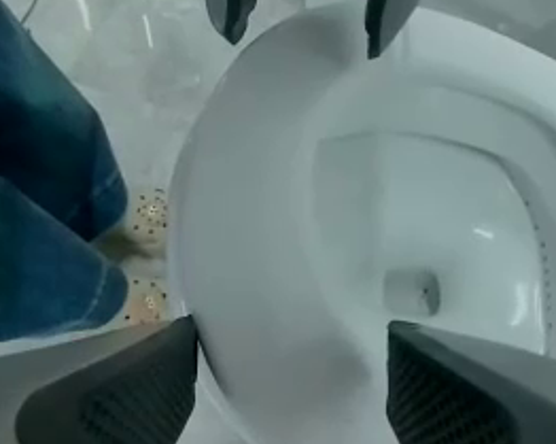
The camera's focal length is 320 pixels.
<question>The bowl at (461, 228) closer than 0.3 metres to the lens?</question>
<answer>No.</answer>
